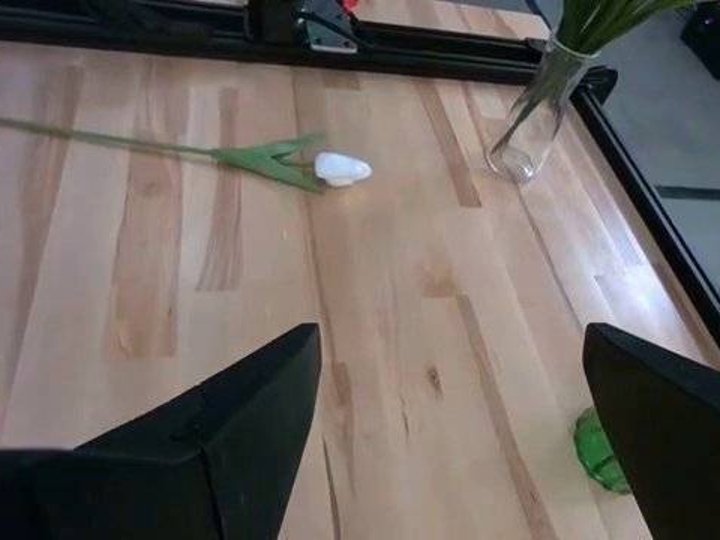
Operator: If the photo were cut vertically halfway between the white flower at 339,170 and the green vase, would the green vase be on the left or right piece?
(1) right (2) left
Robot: (1) right
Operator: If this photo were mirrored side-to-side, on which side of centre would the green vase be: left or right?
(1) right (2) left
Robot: (2) left
